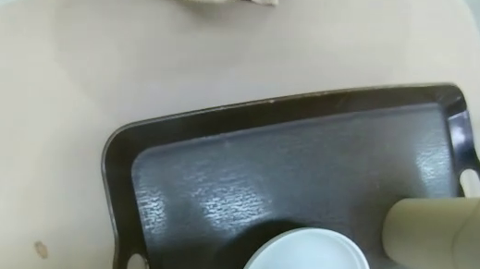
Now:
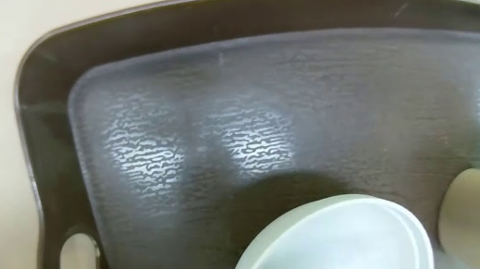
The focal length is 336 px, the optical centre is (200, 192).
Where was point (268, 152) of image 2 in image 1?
[257, 203]
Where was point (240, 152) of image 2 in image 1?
[238, 201]
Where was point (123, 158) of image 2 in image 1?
[164, 207]
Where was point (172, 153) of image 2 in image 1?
[195, 204]
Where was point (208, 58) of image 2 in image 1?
[217, 142]
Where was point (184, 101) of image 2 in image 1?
[203, 170]
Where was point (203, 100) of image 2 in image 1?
[214, 169]
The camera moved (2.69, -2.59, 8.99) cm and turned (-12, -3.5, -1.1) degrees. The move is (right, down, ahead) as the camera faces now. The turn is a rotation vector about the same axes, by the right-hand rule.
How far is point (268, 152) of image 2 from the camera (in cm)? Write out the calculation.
In image 1: (257, 203)
Lens distortion: small
With the camera's turn undone = (257, 203) rotated by (12, 3.5, 1.1) degrees = (280, 133)
Parallax in y = 133 - 152 = -19 px
Pixels from centre = 133 - 192 = -59 px
Depth = (focal length × move down - pixels from centre × move ahead) / parallax = (336 × (-2.59) - (-59) × 8.99) / (-19) = (-870.24 - (-530.41)) / (-19) = -339.83 / (-19) = 17.9 cm
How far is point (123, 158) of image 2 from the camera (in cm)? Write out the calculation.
In image 1: (164, 207)
Lens distortion: small
With the camera's turn undone = (164, 207) rotated by (12, 3.5, 1.1) degrees = (185, 136)
Parallax in x = 185 - 123 = 62 px
Pixels from centre = 185 - 200 = -15 px
Depth = (focal length × move right - pixels from centre × move ahead) / parallax = (336 × 2.69 - (-15) × 8.99) / 62 = (903.84 - (-134.85)) / 62 = 1038.69 / 62 = 16.8 cm
